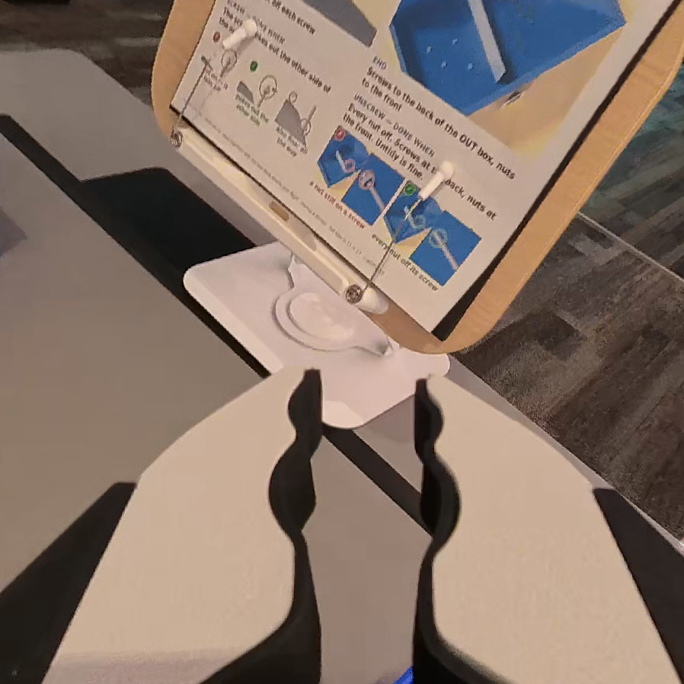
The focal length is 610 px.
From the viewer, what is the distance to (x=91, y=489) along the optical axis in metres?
0.401

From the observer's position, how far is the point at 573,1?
1.099 feet

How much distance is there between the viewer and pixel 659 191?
3.277 meters

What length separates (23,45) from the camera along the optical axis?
2554 millimetres

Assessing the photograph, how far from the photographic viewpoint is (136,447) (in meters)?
0.434

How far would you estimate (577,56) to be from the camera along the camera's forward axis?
1.096ft

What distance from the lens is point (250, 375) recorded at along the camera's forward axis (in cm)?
51.4

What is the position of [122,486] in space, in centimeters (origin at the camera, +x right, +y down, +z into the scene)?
(-3.3, 2.3, 9.2)

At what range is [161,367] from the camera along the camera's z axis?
0.498m

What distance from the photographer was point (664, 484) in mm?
1603

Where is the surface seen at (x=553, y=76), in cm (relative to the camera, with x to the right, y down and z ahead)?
(11.2, -13.3, 34.1)
